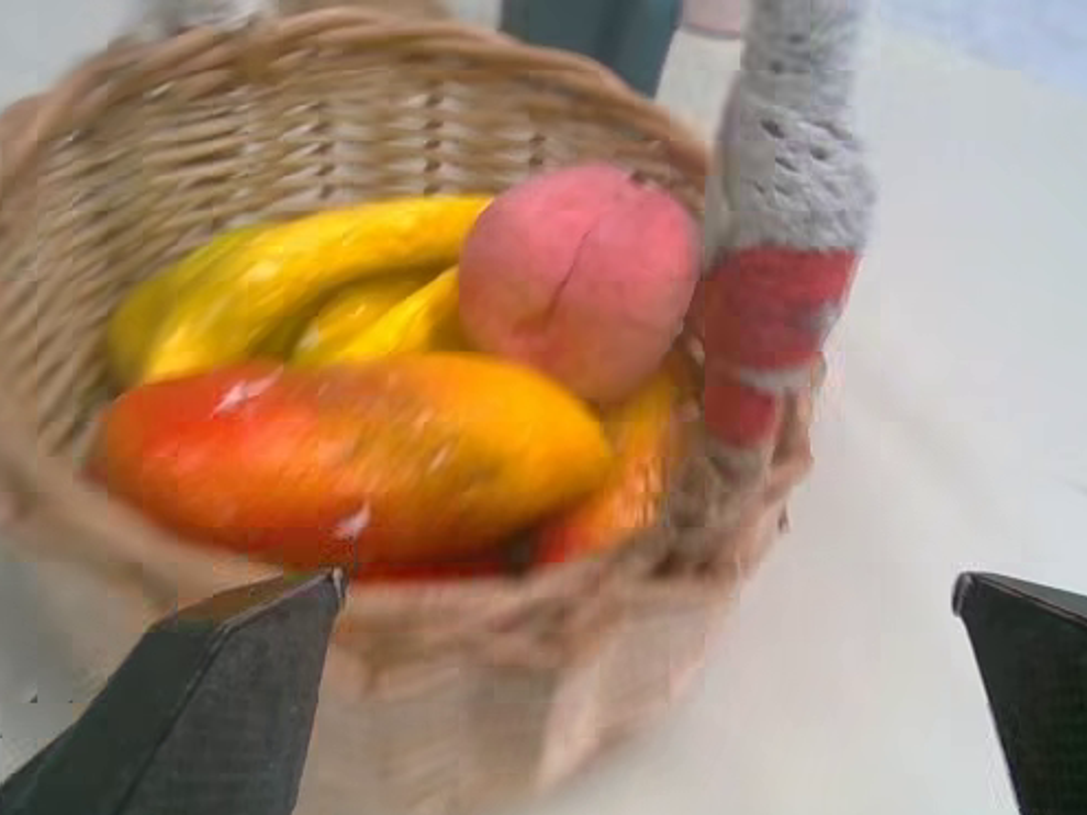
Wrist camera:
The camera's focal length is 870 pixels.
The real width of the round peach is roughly 5.9 cm.
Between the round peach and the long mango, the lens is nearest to the long mango.
